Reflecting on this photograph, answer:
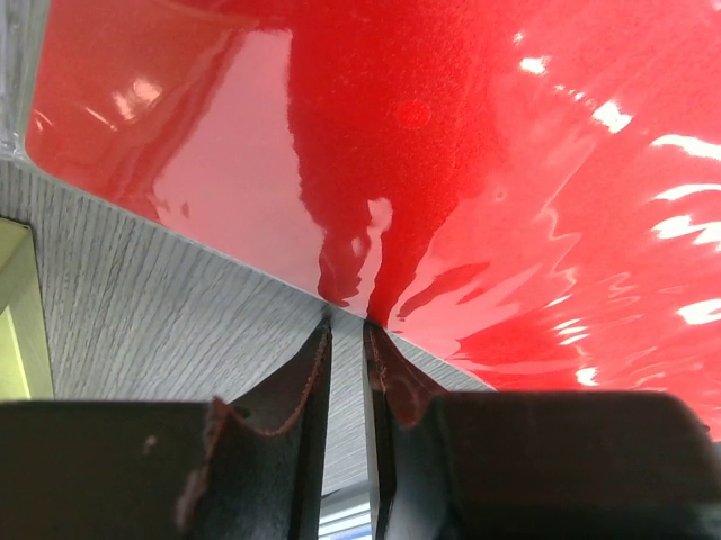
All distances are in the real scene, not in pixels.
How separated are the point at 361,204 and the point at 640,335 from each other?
0.11m

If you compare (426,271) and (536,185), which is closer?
(536,185)

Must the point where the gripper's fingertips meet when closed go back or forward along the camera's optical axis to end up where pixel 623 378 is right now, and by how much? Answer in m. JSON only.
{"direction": "forward", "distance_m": 0.027}

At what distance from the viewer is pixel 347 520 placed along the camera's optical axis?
391mm

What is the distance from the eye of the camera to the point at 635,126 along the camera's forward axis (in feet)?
0.30

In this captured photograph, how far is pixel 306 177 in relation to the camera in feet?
0.34

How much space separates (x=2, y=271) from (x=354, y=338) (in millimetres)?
101

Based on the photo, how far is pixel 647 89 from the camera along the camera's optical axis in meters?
0.09

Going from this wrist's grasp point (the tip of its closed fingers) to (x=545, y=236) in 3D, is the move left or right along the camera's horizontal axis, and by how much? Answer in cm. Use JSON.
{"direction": "right", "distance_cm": 5.2}

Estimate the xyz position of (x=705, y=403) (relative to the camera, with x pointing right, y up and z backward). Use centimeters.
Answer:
(14.6, -5.6, -18.5)

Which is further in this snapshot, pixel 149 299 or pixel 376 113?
pixel 149 299

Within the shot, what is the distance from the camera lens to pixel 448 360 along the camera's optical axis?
171 millimetres

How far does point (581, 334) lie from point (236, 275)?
118 mm

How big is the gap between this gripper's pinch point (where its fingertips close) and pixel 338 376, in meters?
0.04

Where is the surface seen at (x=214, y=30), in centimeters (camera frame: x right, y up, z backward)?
(-2.6, 4.3, -7.7)

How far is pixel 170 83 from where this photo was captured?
8.6 cm

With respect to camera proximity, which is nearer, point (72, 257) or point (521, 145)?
point (521, 145)

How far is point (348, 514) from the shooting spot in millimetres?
381

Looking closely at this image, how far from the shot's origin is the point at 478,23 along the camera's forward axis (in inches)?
2.93

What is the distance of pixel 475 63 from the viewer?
0.263 ft

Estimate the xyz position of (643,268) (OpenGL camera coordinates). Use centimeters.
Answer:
(8.1, 0.1, -12.6)

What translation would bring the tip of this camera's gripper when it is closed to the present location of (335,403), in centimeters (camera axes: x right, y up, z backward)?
(-0.9, -4.1, -5.1)

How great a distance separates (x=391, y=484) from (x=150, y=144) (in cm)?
8.5

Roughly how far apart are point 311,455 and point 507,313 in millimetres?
95

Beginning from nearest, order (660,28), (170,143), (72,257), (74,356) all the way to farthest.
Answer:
(660,28) → (170,143) → (72,257) → (74,356)

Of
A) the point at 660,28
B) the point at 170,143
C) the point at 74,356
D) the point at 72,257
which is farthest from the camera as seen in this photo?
the point at 74,356

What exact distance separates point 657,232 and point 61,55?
0.463 feet
